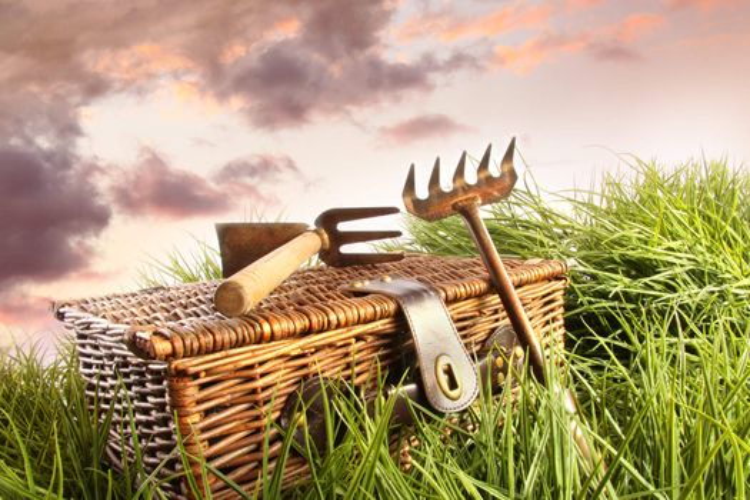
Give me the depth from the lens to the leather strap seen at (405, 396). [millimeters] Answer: 847 millimeters.
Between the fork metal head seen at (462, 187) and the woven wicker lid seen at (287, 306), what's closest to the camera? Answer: The woven wicker lid.
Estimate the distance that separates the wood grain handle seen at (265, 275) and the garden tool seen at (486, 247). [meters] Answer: 0.230 meters.
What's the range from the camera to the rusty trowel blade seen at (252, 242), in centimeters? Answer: 104.9 centimeters.
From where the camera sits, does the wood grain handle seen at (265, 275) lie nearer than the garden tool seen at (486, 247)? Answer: Yes.
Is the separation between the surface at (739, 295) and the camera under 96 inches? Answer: Yes.
